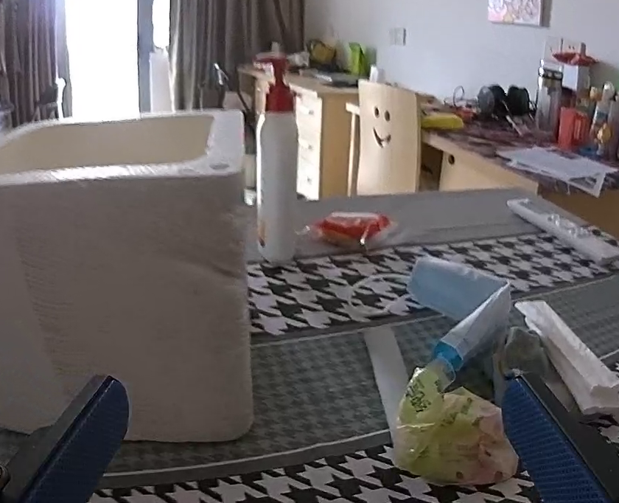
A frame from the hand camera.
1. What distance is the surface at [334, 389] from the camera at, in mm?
298 mm
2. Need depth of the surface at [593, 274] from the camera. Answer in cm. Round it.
45 cm
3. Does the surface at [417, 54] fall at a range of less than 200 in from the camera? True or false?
true
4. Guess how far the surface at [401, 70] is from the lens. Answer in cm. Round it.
225 cm
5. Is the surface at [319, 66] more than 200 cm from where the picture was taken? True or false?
true
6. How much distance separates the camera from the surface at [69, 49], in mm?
3187 mm
